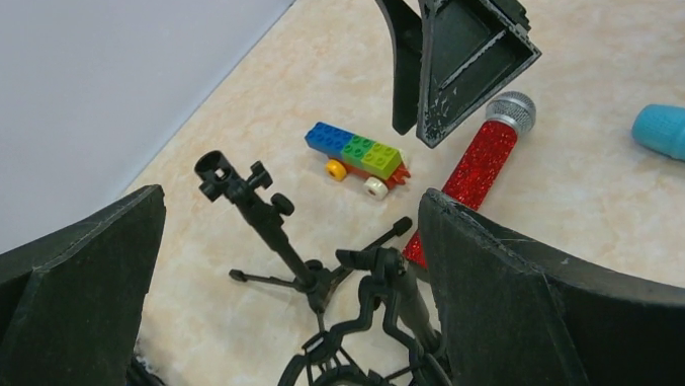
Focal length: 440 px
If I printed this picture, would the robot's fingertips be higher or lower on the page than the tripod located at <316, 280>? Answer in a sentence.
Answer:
The robot's fingertips are higher in the picture.
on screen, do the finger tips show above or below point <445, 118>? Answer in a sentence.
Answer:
In the frame, the finger tips are below point <445, 118>.
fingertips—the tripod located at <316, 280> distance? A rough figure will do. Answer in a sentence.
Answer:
From the end effector fingertips to the tripod located at <316, 280> it is 290 millimetres.
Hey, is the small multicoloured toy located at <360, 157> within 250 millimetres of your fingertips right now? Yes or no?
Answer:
no
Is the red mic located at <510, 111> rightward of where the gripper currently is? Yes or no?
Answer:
yes
